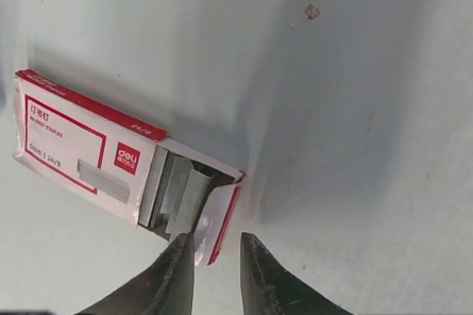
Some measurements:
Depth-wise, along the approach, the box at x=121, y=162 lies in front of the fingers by 20 millimeters.
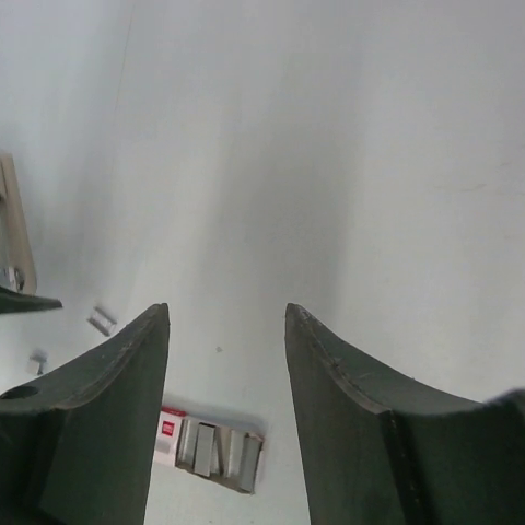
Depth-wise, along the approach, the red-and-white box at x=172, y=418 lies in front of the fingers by 31 millimeters.
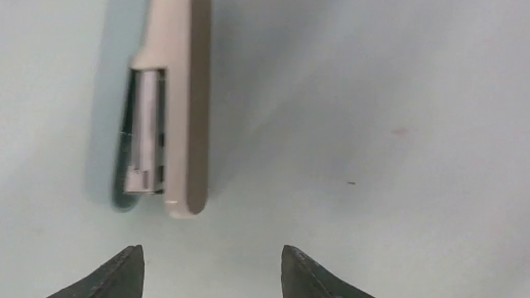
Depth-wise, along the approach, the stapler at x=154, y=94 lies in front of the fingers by 59 millimeters.
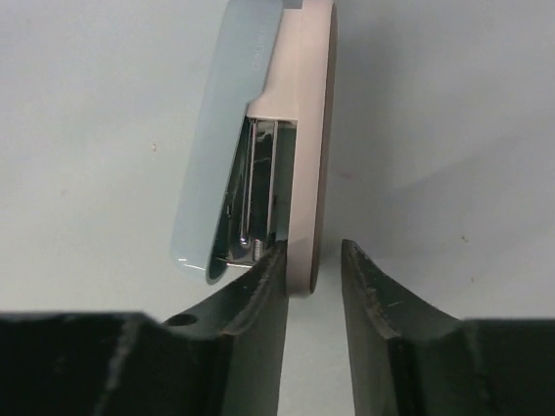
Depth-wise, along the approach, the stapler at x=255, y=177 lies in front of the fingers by 10 millimeters.
